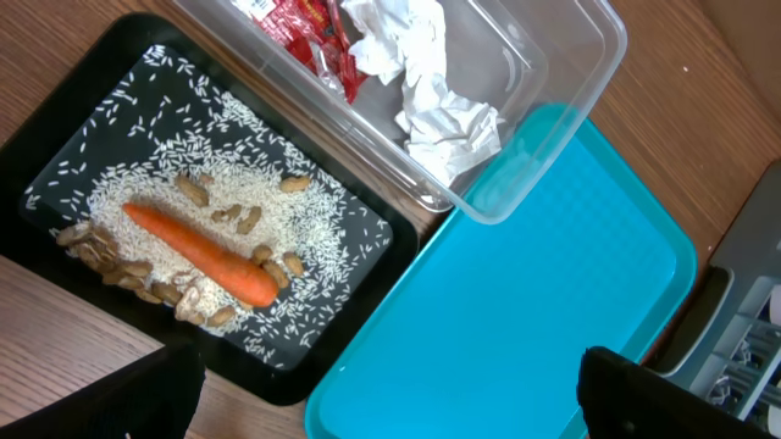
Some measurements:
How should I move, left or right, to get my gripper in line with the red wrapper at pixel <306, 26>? left
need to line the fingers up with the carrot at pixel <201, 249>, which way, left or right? left
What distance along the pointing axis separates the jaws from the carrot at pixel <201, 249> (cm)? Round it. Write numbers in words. nineteen centimetres
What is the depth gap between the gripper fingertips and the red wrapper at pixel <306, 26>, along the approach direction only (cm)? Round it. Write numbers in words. twenty-seven centimetres
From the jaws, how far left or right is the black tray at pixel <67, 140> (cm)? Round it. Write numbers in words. left twenty-four centimetres
